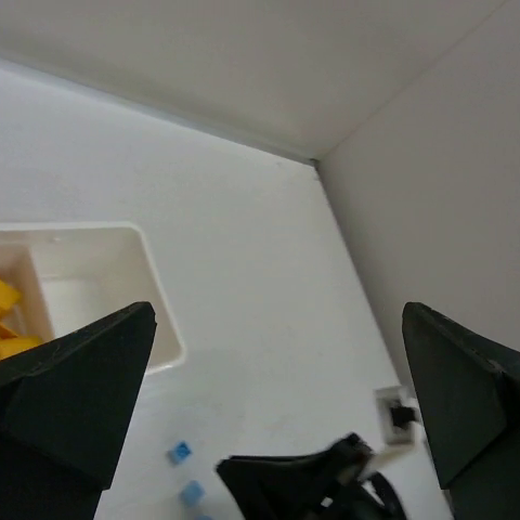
which way must the tray near 153,282 travel sideways to end up centred in the photo?
Answer: Right.
If the camera-carrying gripper advances 28 cm, do the fingertips travel past the point even with the tray near 153,282?
Answer: Yes.
